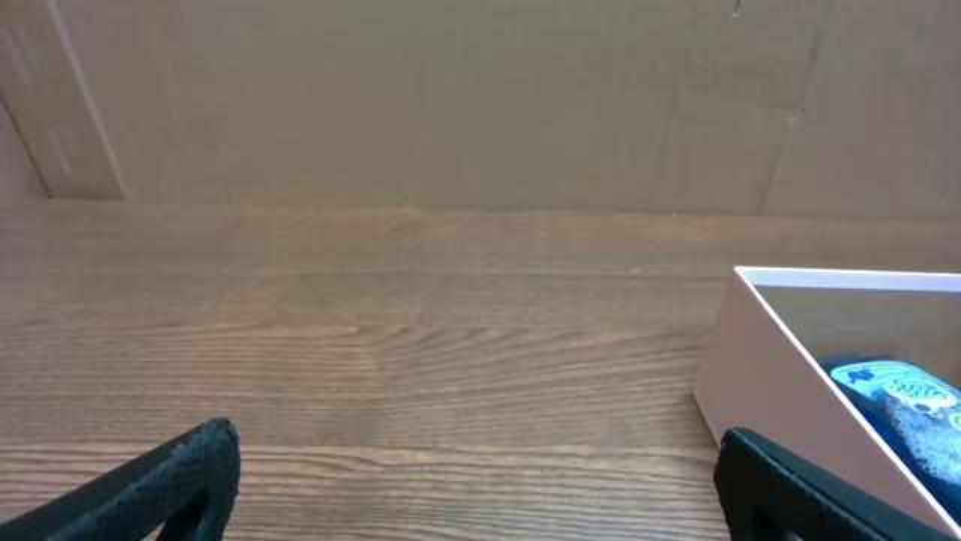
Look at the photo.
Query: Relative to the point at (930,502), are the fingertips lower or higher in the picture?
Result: higher
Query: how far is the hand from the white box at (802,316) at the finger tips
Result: roughly 29.4 cm
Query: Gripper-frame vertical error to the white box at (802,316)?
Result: 8.8 cm down
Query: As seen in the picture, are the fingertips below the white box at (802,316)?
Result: yes
